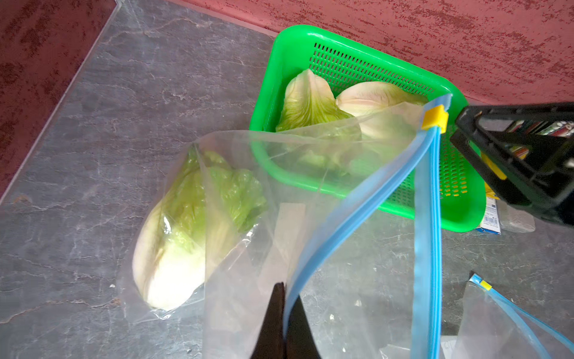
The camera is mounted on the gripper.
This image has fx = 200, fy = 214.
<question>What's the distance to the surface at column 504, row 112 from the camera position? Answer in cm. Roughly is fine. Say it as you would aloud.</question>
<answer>sixteen centimetres</answer>
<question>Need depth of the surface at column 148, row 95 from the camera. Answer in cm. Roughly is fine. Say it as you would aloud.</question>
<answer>thirty-five centimetres</answer>
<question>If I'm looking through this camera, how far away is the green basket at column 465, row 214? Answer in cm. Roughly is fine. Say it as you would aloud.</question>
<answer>thirty-one centimetres</answer>
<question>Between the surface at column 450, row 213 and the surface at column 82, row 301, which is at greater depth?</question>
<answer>the surface at column 450, row 213</answer>
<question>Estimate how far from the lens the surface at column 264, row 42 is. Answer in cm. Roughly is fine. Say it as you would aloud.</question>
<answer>forty-four centimetres</answer>
